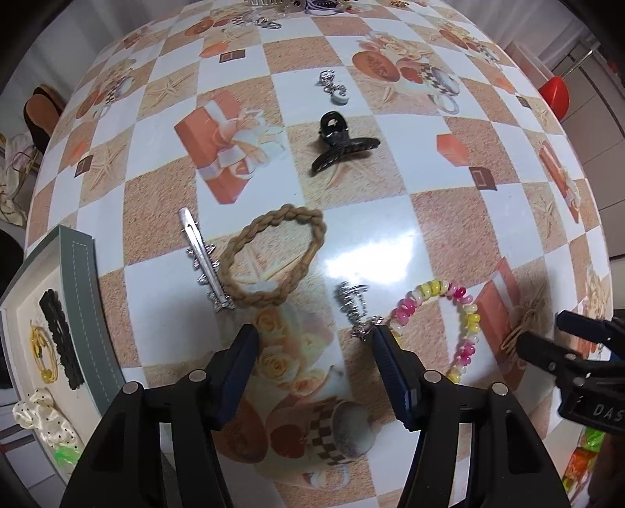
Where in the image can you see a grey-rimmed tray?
(84, 296)

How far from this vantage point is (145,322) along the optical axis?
0.396ft

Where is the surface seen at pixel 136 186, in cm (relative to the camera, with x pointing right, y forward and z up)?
(-12.9, 13.2, 5.8)

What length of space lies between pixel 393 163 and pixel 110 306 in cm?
21.4

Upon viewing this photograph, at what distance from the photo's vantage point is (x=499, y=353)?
12.6 cm

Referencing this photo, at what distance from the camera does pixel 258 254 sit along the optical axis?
0.130 meters

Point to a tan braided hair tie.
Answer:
[273, 256]

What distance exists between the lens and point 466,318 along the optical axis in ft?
0.421

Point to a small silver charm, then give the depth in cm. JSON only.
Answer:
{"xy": [353, 305], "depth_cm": 12.8}

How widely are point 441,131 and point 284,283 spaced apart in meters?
0.163

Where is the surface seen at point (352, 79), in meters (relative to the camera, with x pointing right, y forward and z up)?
(0.031, 0.151, 0.152)

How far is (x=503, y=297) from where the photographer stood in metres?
0.131

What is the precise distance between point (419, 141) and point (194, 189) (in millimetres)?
157

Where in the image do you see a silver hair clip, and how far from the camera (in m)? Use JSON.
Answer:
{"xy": [203, 259], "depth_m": 0.125}

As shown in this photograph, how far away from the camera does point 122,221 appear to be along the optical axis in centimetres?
12.8

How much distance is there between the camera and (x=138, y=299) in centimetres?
12.2

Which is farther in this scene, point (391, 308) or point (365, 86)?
point (365, 86)

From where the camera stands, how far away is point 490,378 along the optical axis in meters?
0.123

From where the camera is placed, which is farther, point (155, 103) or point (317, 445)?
point (155, 103)

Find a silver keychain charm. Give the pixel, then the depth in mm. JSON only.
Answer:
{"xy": [334, 86], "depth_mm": 149}

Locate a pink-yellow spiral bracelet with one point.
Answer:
[437,324]

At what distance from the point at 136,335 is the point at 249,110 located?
0.172 m
